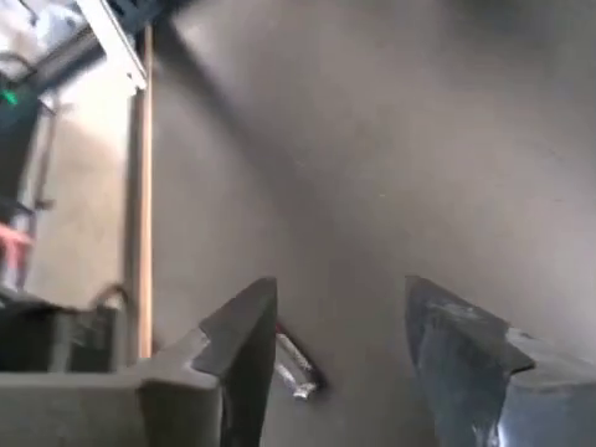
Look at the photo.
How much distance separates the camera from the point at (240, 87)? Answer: 32.6 cm
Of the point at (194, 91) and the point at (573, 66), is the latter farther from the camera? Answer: no
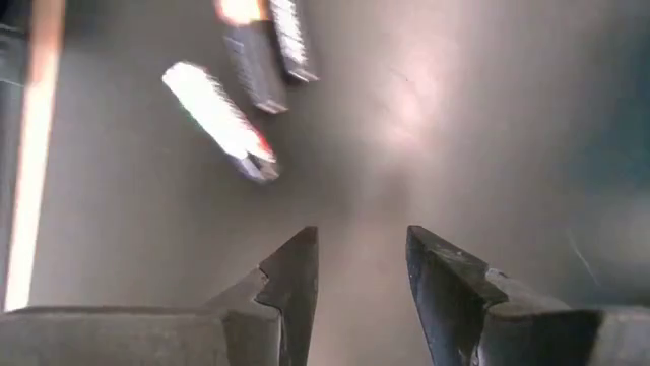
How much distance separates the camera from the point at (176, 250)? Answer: 15.0 cm
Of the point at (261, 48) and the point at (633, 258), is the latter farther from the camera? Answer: yes
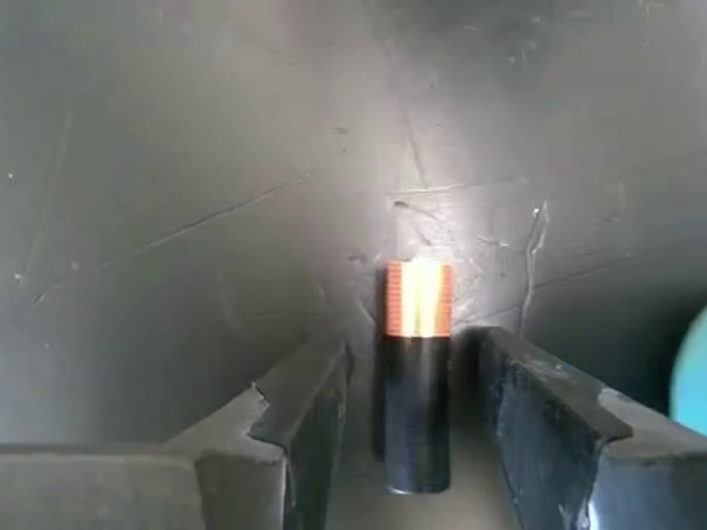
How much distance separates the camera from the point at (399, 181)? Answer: 10.2 cm
